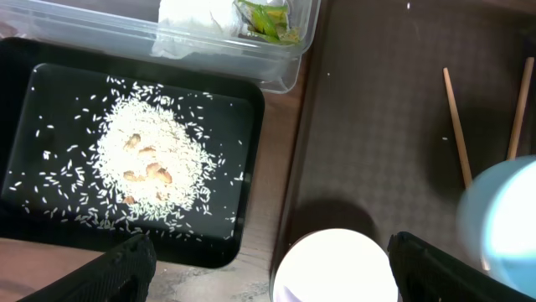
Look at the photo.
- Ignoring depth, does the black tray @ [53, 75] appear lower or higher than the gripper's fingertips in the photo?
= higher
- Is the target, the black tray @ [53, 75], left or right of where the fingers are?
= left
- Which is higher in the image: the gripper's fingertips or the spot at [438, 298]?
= the gripper's fingertips
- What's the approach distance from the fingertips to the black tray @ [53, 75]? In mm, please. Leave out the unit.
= 236
